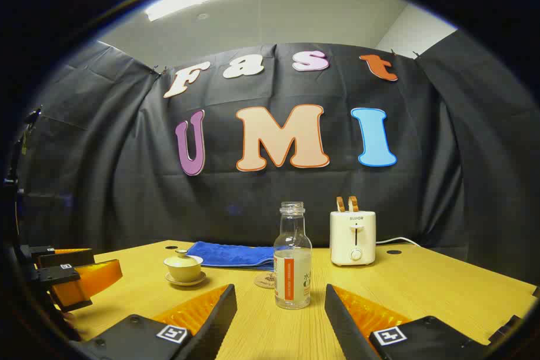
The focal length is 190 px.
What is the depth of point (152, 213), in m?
0.852
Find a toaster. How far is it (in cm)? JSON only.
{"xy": [353, 236], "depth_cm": 48.2}
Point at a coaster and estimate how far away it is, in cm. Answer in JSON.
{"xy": [265, 280], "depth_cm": 41.2}
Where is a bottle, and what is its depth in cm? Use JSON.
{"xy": [292, 257], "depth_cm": 27.2}
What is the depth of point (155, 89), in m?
0.814
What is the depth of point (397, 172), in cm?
66.4
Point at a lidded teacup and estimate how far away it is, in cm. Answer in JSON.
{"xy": [183, 267], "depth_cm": 32.7}
